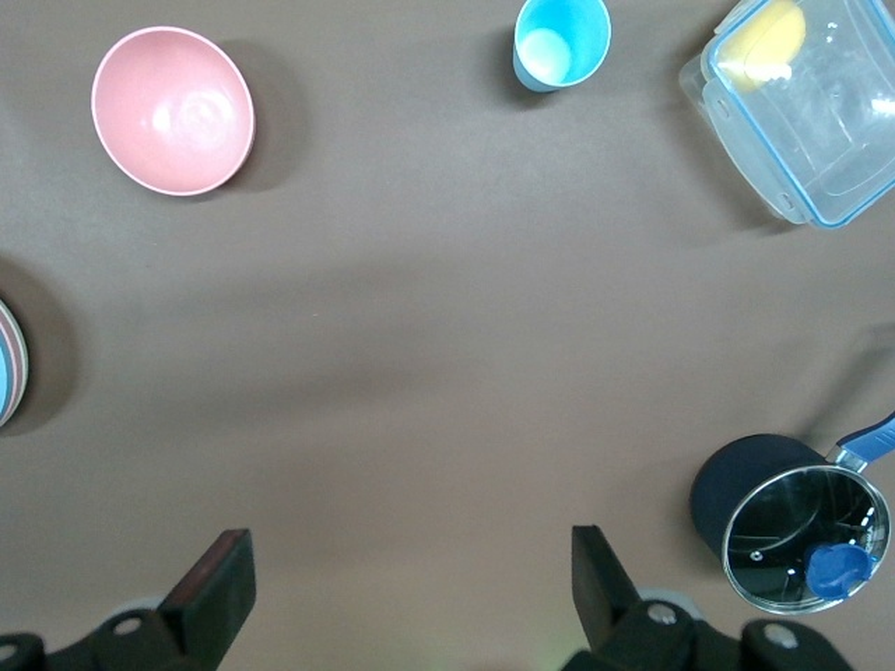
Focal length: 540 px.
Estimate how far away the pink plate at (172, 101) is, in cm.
48.4
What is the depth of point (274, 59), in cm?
50.0
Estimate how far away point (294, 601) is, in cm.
64.3
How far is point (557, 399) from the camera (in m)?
0.589
